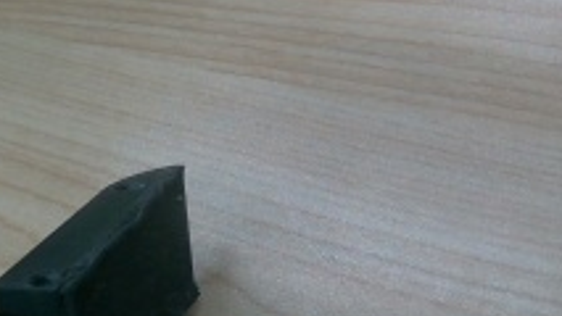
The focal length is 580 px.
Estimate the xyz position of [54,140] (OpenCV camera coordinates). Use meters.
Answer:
(-0.047, -0.004, 0.130)

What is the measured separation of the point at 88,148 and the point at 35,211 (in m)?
0.016

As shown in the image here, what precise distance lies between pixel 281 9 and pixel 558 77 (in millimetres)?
66

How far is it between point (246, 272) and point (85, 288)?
47 millimetres

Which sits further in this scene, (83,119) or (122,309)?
(83,119)

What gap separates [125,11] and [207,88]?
0.033m

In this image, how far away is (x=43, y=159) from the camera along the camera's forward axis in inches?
5.05

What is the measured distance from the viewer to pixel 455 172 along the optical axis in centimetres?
11.1

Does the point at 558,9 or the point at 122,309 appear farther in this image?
the point at 558,9

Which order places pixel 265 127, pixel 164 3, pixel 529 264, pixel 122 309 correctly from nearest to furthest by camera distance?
1. pixel 122 309
2. pixel 529 264
3. pixel 265 127
4. pixel 164 3

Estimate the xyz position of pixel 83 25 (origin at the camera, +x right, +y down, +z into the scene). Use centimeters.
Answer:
(-4.6, -3.2, 14.5)

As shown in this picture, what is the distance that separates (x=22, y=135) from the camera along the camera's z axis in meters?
0.132

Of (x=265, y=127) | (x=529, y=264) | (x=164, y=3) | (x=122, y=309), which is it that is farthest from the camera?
(x=164, y=3)

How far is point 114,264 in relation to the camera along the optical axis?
0.232ft

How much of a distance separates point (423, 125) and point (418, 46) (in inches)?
0.83

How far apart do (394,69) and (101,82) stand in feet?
0.215

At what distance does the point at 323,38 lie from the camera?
0.132m

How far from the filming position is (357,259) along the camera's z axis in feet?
0.347

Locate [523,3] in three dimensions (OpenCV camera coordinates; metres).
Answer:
(0.057, -0.037, 0.129)

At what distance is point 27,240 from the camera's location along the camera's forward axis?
0.390 ft

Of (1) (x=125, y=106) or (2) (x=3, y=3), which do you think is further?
(2) (x=3, y=3)

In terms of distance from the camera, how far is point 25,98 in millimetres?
137

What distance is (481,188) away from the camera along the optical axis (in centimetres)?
10.8
